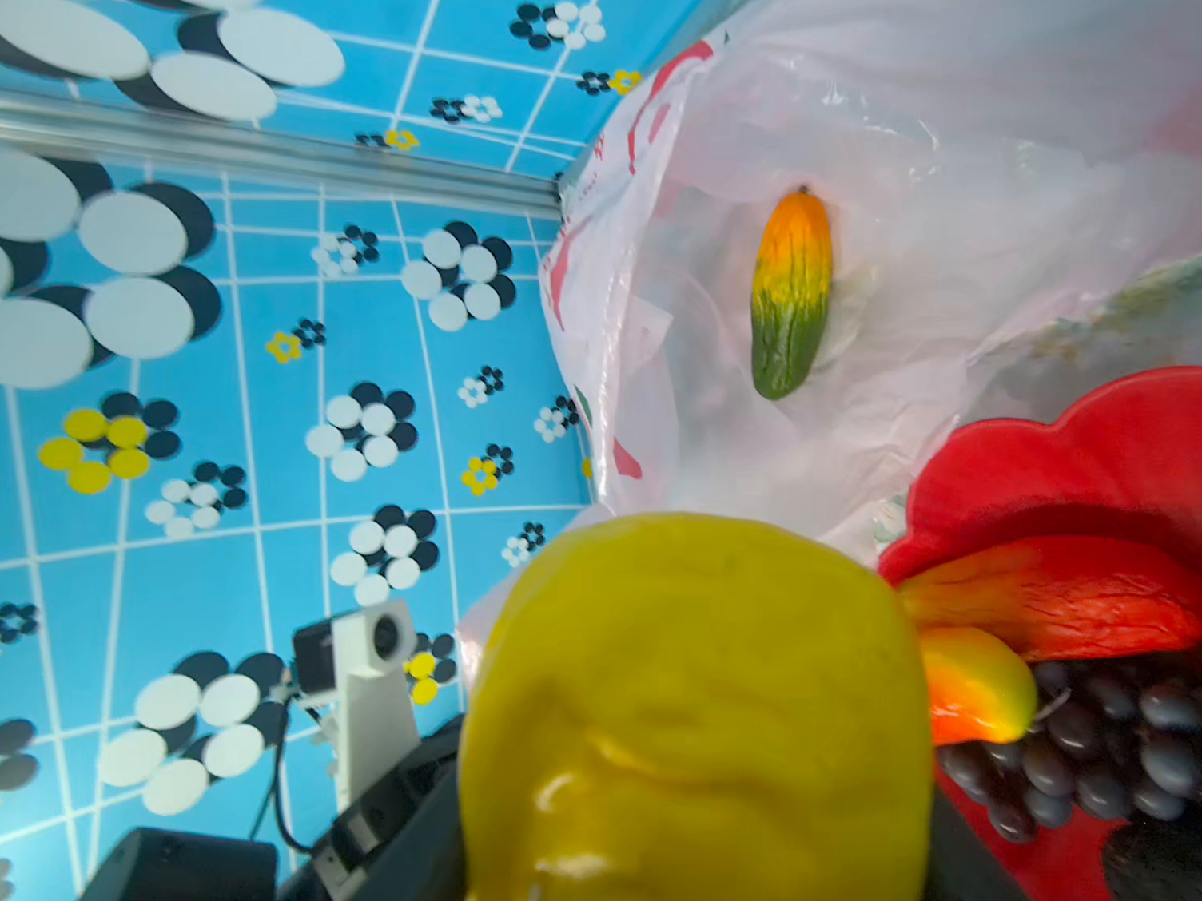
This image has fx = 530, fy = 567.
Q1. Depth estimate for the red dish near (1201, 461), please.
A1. Roughly 20.1 cm from the viewpoint.

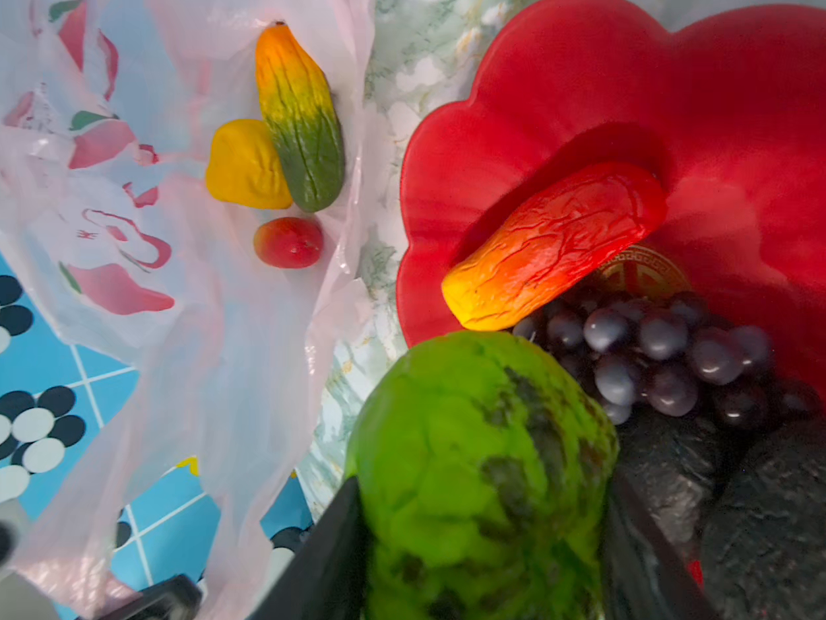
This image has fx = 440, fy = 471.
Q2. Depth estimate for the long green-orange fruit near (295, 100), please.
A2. Roughly 32.4 cm from the viewpoint.

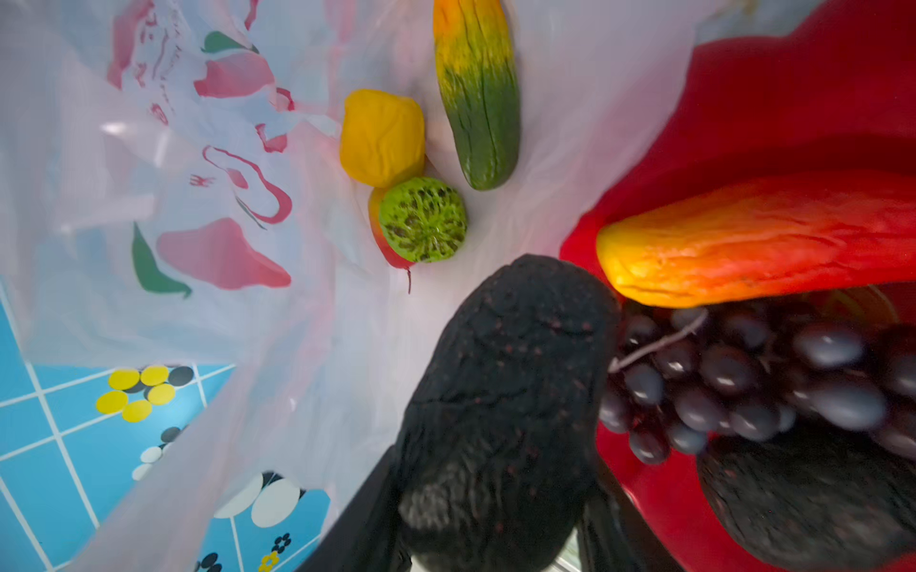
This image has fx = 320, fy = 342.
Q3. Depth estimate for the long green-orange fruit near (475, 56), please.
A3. Roughly 19.8 cm from the viewpoint.

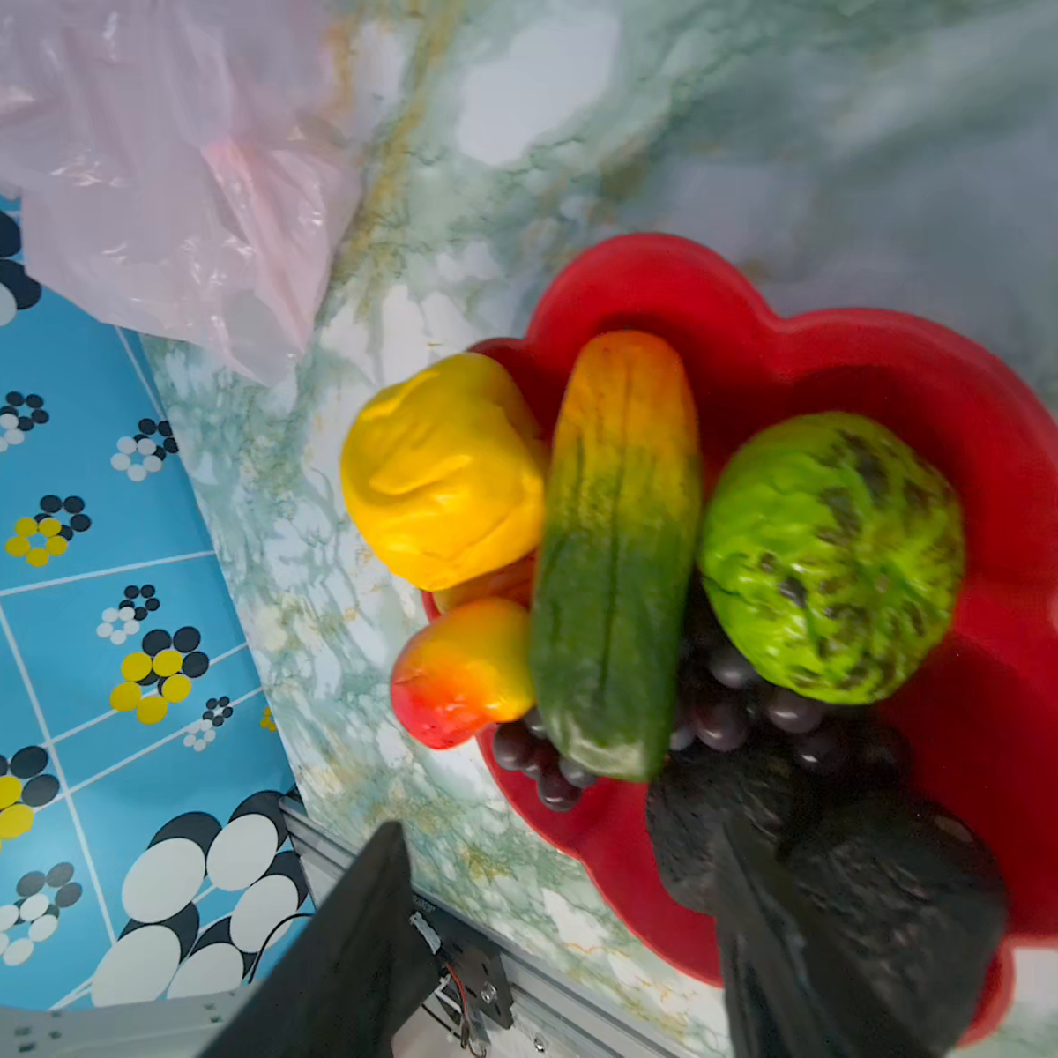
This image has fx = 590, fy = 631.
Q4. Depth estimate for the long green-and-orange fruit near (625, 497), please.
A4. Roughly 16.6 cm from the viewpoint.

